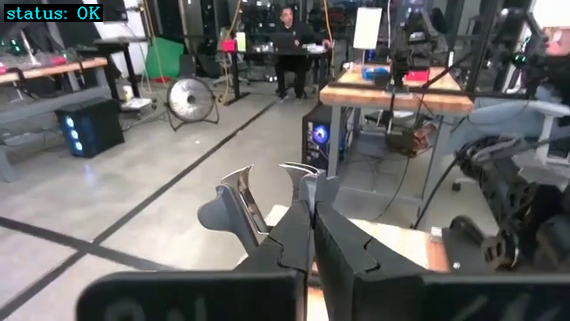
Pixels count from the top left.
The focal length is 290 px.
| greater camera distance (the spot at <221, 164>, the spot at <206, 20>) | the spot at <206, 20> |
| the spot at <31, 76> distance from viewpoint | 2.44 metres |
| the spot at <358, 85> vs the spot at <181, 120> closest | the spot at <358, 85> |
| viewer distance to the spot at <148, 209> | 2.08 metres |
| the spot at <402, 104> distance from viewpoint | 1.43 metres |
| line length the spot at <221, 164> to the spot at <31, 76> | 1.76 metres |
